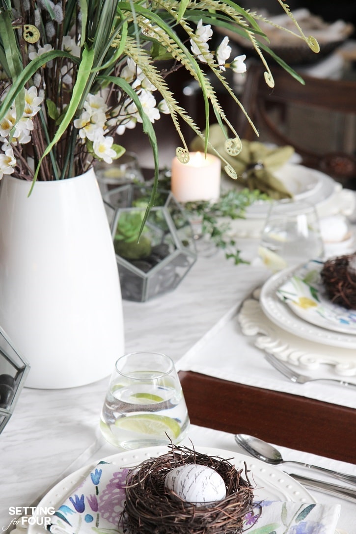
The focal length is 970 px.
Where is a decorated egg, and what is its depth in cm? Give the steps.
Pixel: (196, 484)
Edges: (166, 477), (225, 491)
Span in pixels = √((225 - 166)² + (491 - 477)²) = 61 px
Actual span ≈ 5.6 cm
Depth = focal length × actual span / span in pixels = 970 × 5.6 / 61 = 89.0 cm
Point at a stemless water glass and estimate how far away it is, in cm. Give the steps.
Pixel: (144, 402)
Edges: (140, 446), (149, 352)
Span in pixels = √((149 - 140)² + (446 - 352)²) = 94 px
Actual span ≈ 10.0 cm
Depth = focal length × actual span / span in pixels = 970 × 10.0 / 94 = 103.2 cm
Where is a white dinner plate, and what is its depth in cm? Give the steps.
Pixel: (299, 188)
Edges: (246, 208), (330, 177)
Span in pixels = √((330 - 246)² + (208 - 177)²) = 90 px
Actual span ≈ 15.6 cm
Depth = focal length × actual span / span in pixels = 970 × 15.6 / 90 = 168.1 cm
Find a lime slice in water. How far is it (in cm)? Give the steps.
Pixel: (150, 424)
Edges: (115, 421), (180, 428)
Span in pixels = √((180 - 115)² + (428 - 421)²) = 65 px
Actual span ≈ 7.0 cm
Depth = focal length × actual span / span in pixels = 970 × 7.0 / 65 = 104.5 cm
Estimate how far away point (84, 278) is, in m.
1.112
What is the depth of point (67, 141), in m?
1.079
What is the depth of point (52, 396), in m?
1.139
